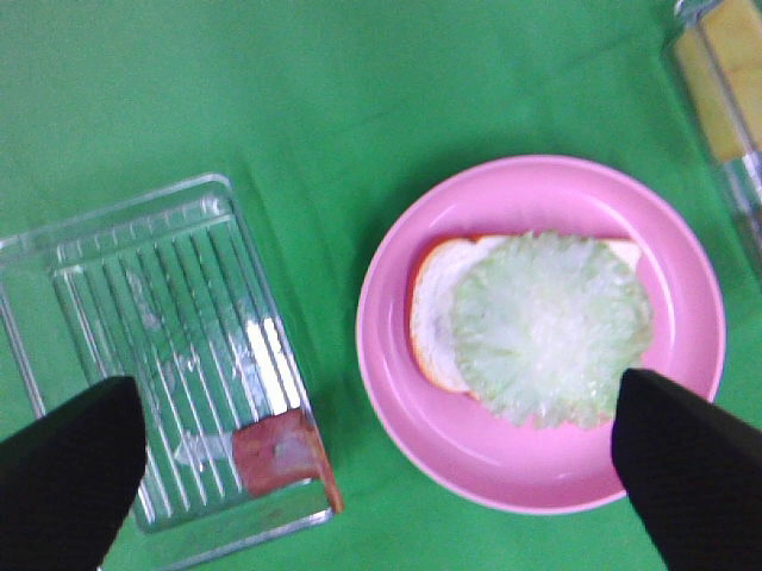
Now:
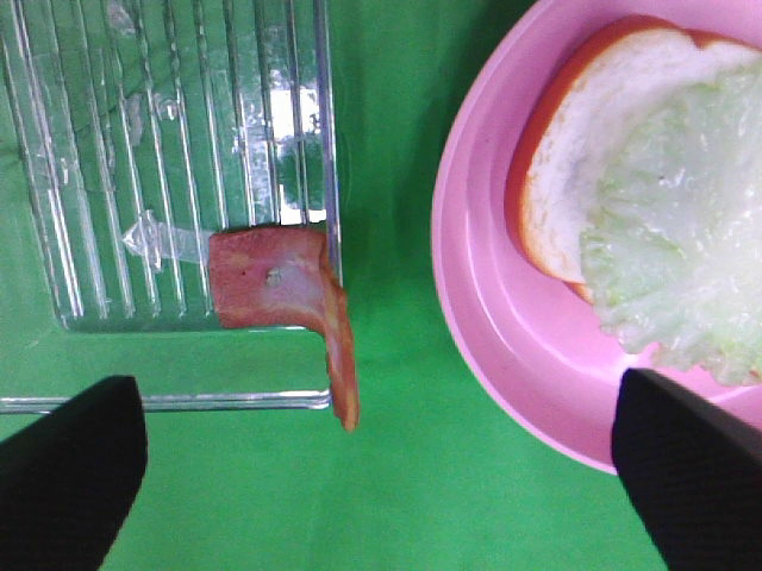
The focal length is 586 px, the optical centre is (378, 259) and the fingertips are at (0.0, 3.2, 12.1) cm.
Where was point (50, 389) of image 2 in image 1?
out of view
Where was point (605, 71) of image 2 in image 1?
[430, 270]
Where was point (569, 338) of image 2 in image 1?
[484, 430]
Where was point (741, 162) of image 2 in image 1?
[524, 294]
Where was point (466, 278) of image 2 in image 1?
[400, 411]
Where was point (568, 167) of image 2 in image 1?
[432, 325]
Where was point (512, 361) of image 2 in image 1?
[453, 458]
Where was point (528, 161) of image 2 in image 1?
[408, 328]
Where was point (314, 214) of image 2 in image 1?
[294, 401]
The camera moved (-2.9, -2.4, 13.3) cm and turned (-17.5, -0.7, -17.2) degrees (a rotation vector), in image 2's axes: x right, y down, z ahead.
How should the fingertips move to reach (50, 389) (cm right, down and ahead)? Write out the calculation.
Same point in image 1: out of view, so can't triangulate
Estimated depth ≈ 26.3 cm
Right of the camera ≈ -14.5 cm
Down from the camera ≈ 5.8 cm
From the fingertips = (right, down, depth) − fingertips = (-14.5, 5.8, 26.3) − (0.0, 3.2, 12.1) = (-14.5, 2.6, 14.2) cm
Between the fingers? no
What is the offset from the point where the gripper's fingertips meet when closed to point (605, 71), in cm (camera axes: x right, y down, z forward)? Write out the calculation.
Same point in image 1: (430, 270)
Lens distortion: small
With the camera's turn undone = (430, 270) rotated by (17.5, 0.7, 17.2) degrees = (461, 106)
Disparity in x = 461 − 605 = -144 px
Pixels from centre = 461 − 378 = 83 px
Depth = (focal length × move right − pixels from centre × move ahead) / disparity = (586 × (-2.9) − 83 × 13.3) / (-144) = (-1699.4 − 1103.9) / (-144) = -2803.3 / (-144) = 19.5 cm
Right of the camera ≈ 7.4 cm
Down from the camera ≈ -6.1 cm
From the fingertips = (right, down, depth) − fingertips = (7.4, -6.1, 19.5) − (0.0, 3.2, 12.1) = (7.4, -9.3, 7.4) cm
Between the fingers? no
